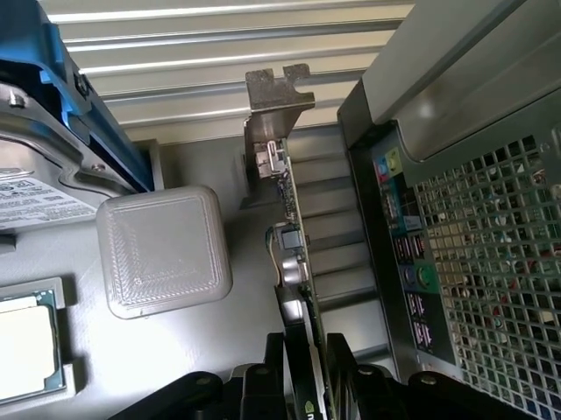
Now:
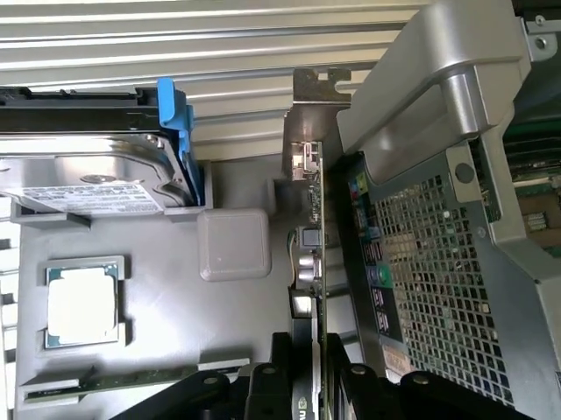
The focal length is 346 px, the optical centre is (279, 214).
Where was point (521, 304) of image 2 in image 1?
out of view
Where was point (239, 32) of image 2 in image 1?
out of view
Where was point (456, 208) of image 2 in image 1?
[560, 183]
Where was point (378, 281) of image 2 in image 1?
[415, 284]
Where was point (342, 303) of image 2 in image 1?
[368, 310]
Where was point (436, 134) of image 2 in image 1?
[527, 75]
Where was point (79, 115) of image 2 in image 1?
out of view
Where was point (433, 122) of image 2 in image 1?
[523, 58]
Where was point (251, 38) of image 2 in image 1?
out of view
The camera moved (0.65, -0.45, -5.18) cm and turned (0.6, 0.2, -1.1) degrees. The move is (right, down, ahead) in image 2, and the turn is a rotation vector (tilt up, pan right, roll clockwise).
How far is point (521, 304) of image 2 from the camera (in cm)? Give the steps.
In image 1: out of view, so can't triangulate
Estimated depth ≈ 13.2 cm
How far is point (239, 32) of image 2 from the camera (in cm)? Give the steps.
In image 1: out of view, so can't triangulate
Estimated depth ≈ 30.9 cm
